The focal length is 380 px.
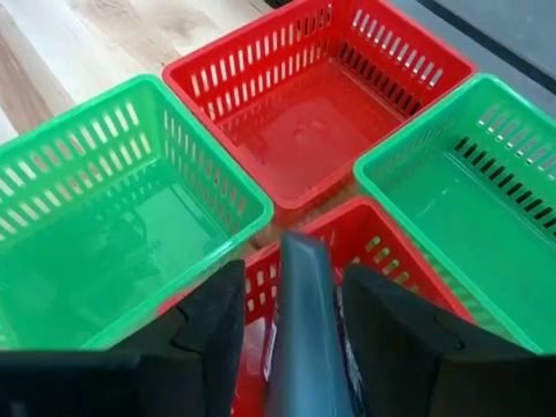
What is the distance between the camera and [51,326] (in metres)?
0.195

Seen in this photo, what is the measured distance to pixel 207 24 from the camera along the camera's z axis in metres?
0.312

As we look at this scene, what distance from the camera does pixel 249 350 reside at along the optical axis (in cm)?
19.4

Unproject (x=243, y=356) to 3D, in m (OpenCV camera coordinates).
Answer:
(-0.018, 0.076, 0.193)

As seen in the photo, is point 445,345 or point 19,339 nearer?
point 445,345

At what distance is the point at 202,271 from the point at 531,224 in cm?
21.0

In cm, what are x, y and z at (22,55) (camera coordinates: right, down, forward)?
(-20.0, -12.0, 28.3)

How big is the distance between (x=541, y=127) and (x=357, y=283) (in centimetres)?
18.8

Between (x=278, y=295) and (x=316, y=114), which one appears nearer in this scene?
(x=278, y=295)

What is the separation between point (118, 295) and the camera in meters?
0.205

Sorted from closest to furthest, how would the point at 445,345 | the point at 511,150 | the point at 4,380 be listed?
the point at 4,380, the point at 445,345, the point at 511,150

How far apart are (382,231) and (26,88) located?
27.1 cm

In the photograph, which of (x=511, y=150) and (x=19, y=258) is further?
(x=511, y=150)

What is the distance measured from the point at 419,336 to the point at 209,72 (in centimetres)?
20.4

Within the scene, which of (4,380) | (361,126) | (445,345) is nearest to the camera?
(4,380)

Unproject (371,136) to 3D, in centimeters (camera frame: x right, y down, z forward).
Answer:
(6.5, -5.1, 26.7)

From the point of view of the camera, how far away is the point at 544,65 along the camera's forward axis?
5.357 ft

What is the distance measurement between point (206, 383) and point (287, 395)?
8.6 cm

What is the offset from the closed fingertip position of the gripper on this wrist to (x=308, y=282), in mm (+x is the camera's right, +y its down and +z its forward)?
(6, 9, 34)

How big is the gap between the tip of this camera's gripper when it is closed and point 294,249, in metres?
0.038

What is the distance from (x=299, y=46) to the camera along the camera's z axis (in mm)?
267

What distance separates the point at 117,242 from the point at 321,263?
0.436 ft

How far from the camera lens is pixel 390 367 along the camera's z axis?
7.6 centimetres

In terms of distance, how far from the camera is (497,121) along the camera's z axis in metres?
0.230

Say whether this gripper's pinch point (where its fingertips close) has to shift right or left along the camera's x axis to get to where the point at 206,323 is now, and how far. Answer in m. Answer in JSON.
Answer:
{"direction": "left", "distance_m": 0.018}

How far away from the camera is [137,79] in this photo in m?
0.202

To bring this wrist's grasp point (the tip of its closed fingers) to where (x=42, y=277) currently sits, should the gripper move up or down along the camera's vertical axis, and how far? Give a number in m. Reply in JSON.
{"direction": "down", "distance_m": 0.020}
